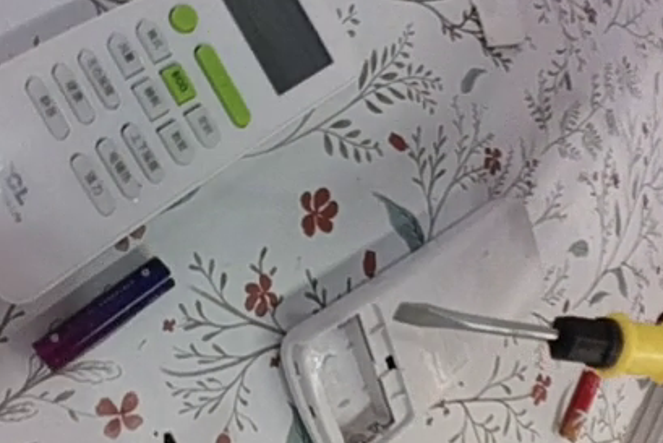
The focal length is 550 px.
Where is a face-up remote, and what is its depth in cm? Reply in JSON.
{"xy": [143, 119], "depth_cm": 14.4}
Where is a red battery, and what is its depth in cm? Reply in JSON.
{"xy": [577, 403], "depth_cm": 26.4}
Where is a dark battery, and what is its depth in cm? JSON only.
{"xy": [102, 315], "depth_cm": 14.1}
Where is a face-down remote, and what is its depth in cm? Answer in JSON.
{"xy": [410, 338], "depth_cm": 18.2}
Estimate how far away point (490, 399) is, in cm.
22.9
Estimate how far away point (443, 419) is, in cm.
21.3
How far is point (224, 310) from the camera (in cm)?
16.8
